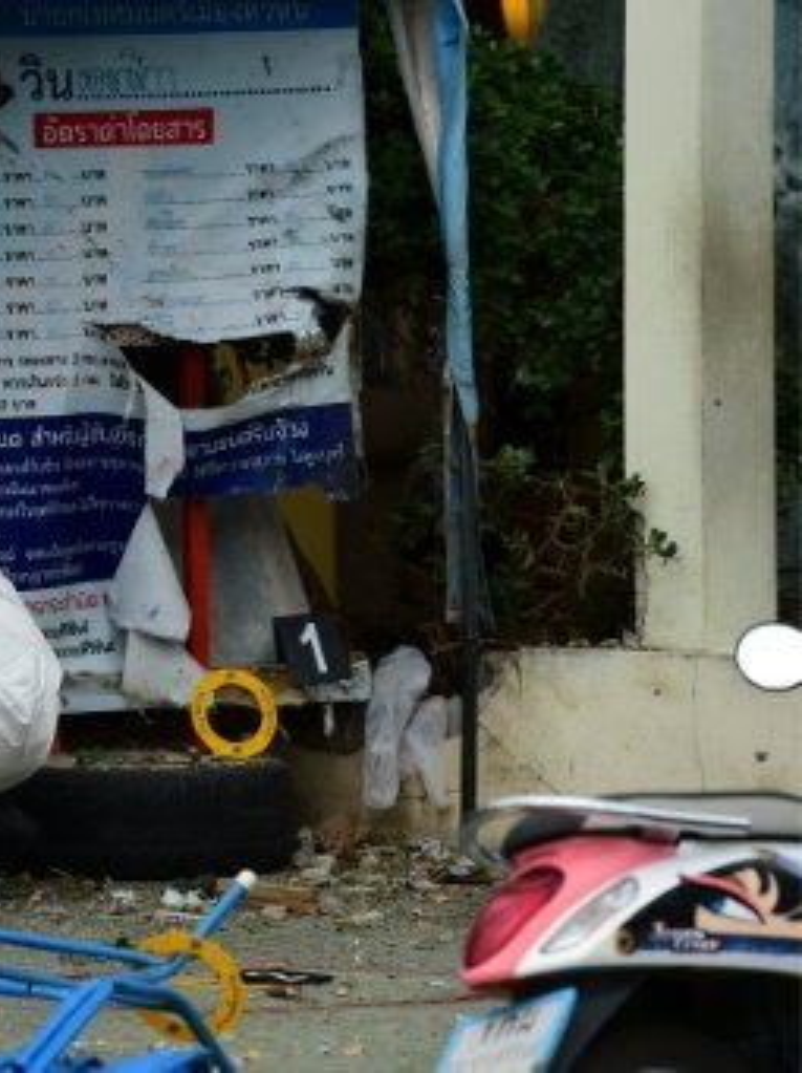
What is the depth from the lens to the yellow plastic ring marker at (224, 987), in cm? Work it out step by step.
Edge pixels: (182, 929), (182, 1042)
Real size parallel to the image plane ≈ 19.2 cm
Size in the image = 1042 - 929 = 113 px
Focal length ≈ 7540 px
Distance = focal length · real size / size in the image = 7540 · 19.2 / 113 = 1281.1 cm
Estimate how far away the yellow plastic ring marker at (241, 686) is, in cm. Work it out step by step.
Edge pixels: (233, 667), (233, 759)
Real size parallel to the image plane ≈ 24.8 cm
Size in the image = 759 - 667 = 92 px
Distance = focal length · real size / size in the image = 7540 · 24.8 / 92 = 2032.5 cm
